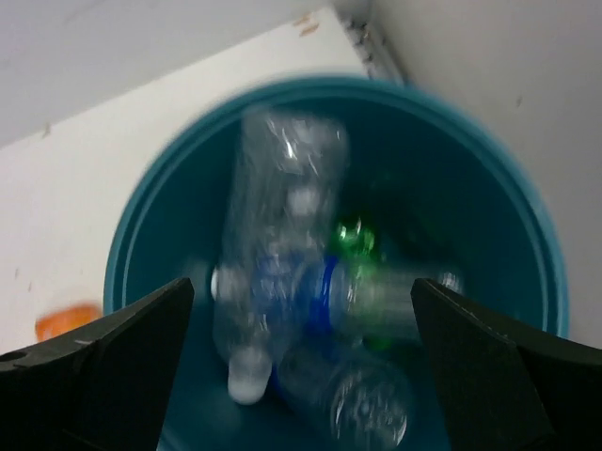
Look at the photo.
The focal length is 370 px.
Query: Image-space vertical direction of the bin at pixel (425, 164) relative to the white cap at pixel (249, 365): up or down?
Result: up
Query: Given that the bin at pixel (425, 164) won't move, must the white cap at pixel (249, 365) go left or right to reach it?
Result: right
